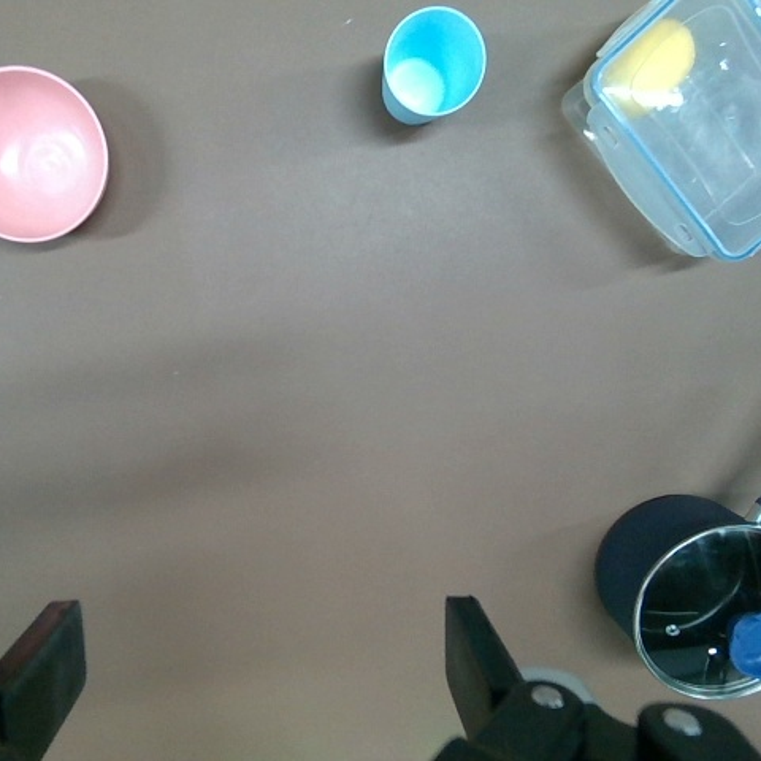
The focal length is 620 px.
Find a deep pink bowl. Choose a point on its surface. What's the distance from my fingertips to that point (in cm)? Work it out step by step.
Where the fingertips would meet: pixel (267, 606), depth: about 16.4 cm
Deep pink bowl: pixel (21, 138), depth: about 52.3 cm
Ahead = object depth - fingertip depth = 52.3 - 16.4 = 35.9 cm
Right of the fingertips: about -23.6 cm
Down from the fingertips: about -27.0 cm
Distance = sqrt(ahead^2 + right^2 + down^2) = sqrt(35.9^2 + (-23.6)^2 + (-27.0)^2) = 50.7 cm
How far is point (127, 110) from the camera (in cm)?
53.6
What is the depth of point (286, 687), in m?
0.648
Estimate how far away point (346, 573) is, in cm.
62.3
